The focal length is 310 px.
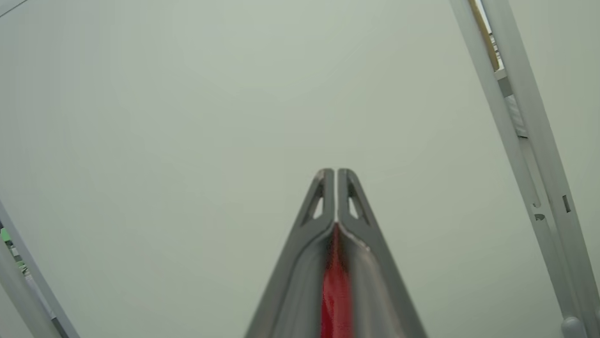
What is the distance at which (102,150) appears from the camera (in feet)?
2.146

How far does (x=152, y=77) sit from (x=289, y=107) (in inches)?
10.73

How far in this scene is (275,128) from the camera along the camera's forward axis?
60.0 centimetres

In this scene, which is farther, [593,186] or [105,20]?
[105,20]

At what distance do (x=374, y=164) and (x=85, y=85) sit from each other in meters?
0.588

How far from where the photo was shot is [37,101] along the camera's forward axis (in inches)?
25.85

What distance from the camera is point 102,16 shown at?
0.610m

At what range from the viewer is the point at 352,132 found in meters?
0.581

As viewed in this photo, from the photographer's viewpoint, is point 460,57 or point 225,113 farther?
point 225,113

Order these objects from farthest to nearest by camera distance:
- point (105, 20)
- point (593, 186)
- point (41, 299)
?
point (41, 299) → point (105, 20) → point (593, 186)

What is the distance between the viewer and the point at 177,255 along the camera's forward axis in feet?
2.201

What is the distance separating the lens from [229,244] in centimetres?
65.1

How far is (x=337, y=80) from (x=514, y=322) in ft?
1.965

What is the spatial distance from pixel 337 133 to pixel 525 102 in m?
0.343

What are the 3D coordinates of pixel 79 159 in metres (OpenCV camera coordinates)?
(-0.449, -0.021, 0.664)

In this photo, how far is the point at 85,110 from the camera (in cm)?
64.6

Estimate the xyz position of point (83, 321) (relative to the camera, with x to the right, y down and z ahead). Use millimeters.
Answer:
(-487, 344, 729)

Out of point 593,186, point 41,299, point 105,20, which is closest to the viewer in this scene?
point 593,186

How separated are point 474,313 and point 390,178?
329 millimetres

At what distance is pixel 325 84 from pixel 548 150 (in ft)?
1.393

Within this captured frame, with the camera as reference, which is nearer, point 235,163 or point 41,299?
point 235,163

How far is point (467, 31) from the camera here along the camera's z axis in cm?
52.2

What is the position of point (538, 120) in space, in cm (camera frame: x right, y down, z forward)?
(42.8, -8.7, 52.2)
